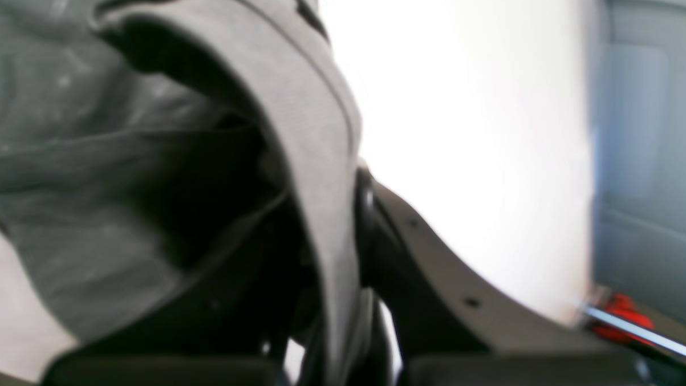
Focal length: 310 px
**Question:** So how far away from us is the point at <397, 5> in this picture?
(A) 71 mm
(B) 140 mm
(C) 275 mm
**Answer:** C

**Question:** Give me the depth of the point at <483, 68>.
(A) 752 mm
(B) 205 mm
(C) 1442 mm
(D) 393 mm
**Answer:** D

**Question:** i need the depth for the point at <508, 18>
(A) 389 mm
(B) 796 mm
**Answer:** A

